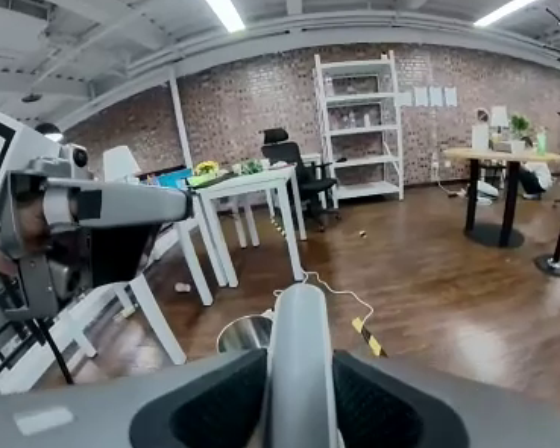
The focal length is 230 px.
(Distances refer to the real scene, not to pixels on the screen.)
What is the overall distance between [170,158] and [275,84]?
2.118 meters

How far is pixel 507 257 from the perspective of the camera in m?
1.241

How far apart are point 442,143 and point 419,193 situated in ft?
3.430

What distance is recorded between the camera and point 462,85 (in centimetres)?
285.3

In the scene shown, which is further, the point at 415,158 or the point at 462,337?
the point at 415,158

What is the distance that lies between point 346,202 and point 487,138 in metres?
2.075

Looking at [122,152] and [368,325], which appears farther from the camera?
[122,152]

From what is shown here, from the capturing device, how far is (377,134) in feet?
10.797

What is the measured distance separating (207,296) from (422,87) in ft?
13.468

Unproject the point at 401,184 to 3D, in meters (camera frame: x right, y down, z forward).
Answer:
(1.679, -0.570, 2.922)

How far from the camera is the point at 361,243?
197.6 centimetres

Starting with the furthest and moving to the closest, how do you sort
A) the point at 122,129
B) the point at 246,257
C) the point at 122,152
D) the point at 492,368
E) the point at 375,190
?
the point at 122,129 → the point at 375,190 → the point at 246,257 → the point at 122,152 → the point at 492,368

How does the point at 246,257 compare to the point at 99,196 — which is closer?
the point at 99,196

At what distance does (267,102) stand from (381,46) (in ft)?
6.552

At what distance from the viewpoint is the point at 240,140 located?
360.3 cm

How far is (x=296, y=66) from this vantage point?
3151 millimetres

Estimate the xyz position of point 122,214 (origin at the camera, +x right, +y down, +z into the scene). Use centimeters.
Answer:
(-10.5, -0.7, 13.9)

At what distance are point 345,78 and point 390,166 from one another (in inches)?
60.70

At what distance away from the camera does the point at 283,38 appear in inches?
116.93

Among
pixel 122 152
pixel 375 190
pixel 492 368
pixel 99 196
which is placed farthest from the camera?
pixel 375 190

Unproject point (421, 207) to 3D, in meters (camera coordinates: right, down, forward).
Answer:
(1.783, -0.231, 2.599)

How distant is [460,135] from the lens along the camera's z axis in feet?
10.244

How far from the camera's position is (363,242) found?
2008 millimetres
